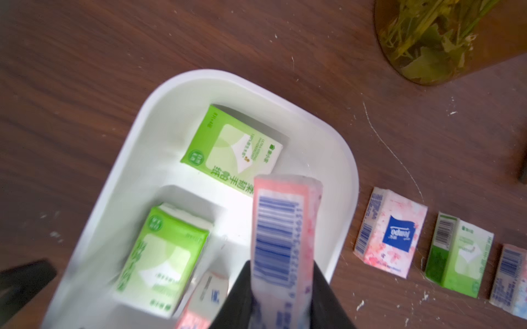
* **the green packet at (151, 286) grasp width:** 52 millimetres
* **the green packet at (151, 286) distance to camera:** 153 millimetres
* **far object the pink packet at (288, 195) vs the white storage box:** the white storage box
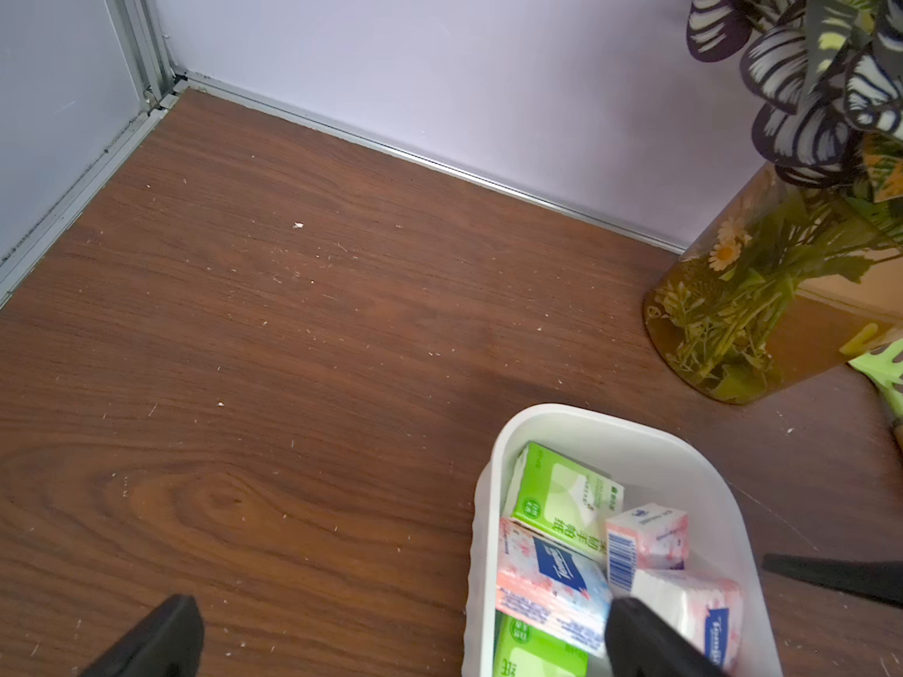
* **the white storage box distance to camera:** 266 millimetres
